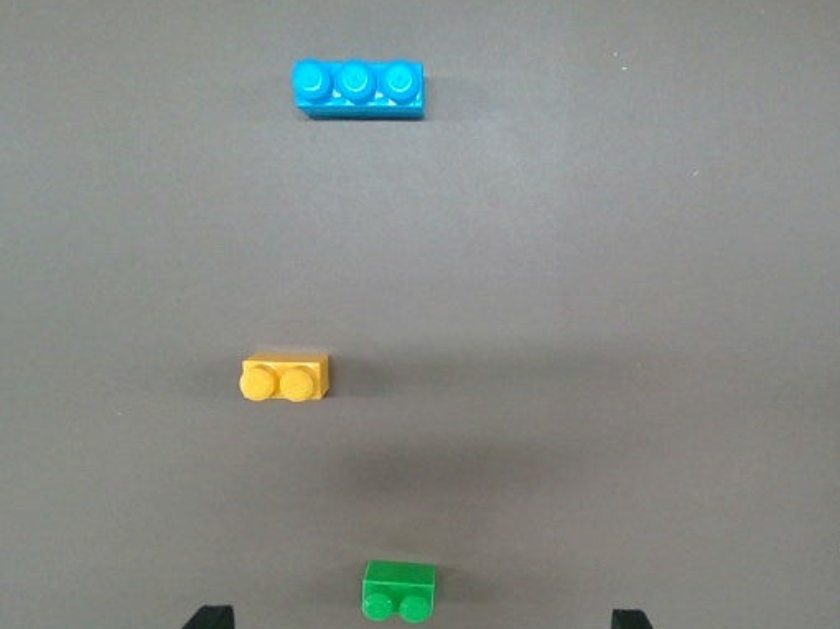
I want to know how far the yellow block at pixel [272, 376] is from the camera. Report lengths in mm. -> 501
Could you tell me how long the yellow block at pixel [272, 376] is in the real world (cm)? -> 6.7
